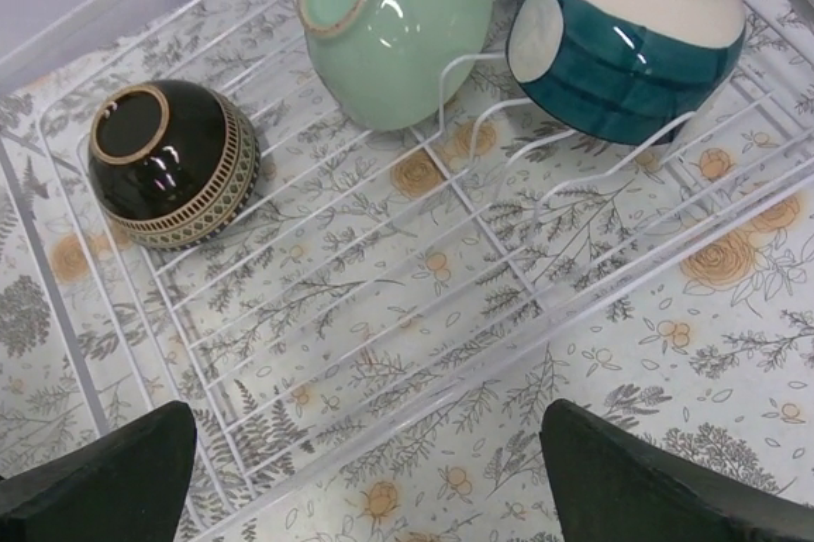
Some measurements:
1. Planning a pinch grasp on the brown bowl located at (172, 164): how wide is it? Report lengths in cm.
10.3 cm.
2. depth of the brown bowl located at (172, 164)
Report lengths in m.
0.352 m.
